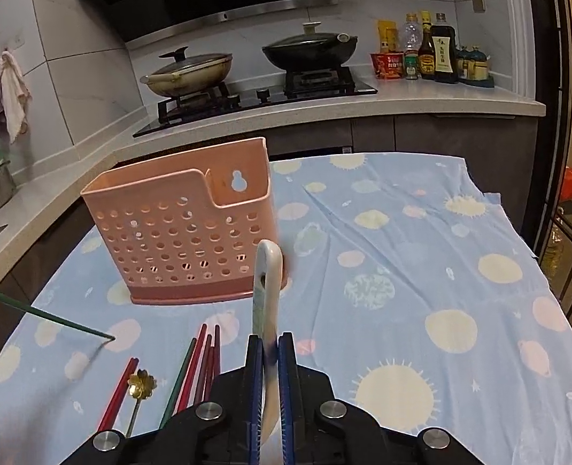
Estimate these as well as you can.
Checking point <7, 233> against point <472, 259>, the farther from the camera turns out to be point <7, 233>.
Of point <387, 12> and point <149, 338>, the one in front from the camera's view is point <149, 338>.
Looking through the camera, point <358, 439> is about 60mm away.
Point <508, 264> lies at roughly 318mm from the camera.
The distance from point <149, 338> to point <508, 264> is 402mm.
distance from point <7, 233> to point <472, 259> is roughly 802mm
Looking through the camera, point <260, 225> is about 305mm away.
